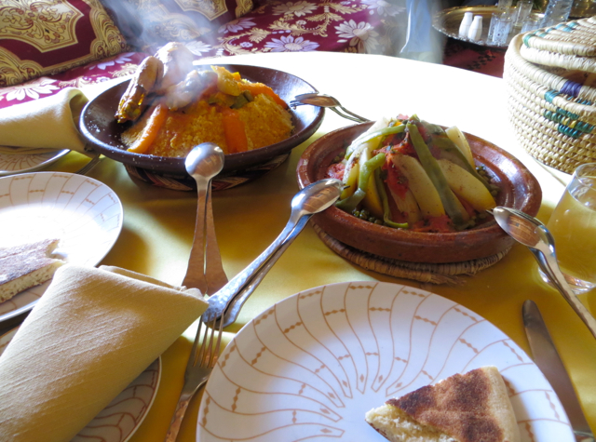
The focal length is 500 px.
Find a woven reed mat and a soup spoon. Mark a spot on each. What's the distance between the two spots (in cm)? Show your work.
Woven reed mat: pixel (410, 267), depth: about 48.8 cm
Soup spoon: pixel (205, 228), depth: about 53.0 cm
Offset in the image plane: about 21.2 cm
Depth offset = 53.0 - 48.8 = 4.2 cm
Total distance = sqrt(offset in the image plane^2 + depth offset^2) = sqrt(21.2^2 + 4.2^2) = 21.6 cm
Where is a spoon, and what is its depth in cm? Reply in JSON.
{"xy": [273, 253], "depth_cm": 48.0}
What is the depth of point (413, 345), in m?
0.412
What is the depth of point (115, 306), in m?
0.389
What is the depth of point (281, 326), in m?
0.422
